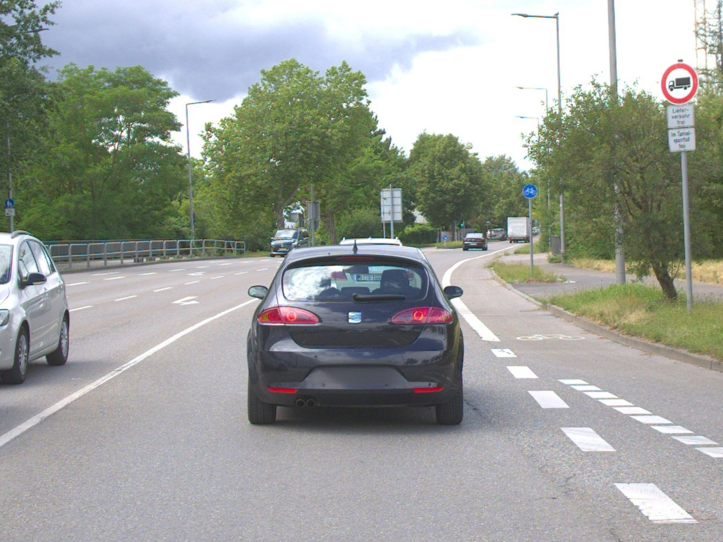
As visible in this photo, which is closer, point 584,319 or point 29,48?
point 584,319

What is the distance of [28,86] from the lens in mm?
67919

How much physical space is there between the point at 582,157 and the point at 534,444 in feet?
44.7

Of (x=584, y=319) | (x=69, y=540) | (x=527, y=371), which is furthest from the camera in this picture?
(x=584, y=319)

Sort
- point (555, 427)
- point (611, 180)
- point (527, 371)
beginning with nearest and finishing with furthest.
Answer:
point (555, 427)
point (527, 371)
point (611, 180)

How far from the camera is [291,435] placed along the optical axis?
1308cm

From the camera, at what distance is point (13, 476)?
10.8m

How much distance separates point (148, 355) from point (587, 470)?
426 inches

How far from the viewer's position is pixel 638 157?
25.1 meters

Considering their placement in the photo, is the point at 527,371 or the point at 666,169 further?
the point at 666,169

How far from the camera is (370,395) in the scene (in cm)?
1244

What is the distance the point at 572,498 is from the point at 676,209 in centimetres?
1781

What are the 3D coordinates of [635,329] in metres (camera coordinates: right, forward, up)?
(3.87, 23.93, -0.82)

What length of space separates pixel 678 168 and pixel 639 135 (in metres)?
0.79

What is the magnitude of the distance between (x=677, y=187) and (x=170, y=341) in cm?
826

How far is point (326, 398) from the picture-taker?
1252cm

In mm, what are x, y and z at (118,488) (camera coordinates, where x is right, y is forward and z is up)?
(-1464, 10204, -1305)

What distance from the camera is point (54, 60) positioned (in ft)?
246

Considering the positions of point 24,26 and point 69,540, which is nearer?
point 69,540

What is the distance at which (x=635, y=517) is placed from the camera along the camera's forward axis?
936cm

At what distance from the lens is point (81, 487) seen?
10.3m

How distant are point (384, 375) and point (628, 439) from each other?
1952mm

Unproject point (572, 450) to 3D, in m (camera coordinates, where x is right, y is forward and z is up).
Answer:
(1.52, 12.24, -1.29)
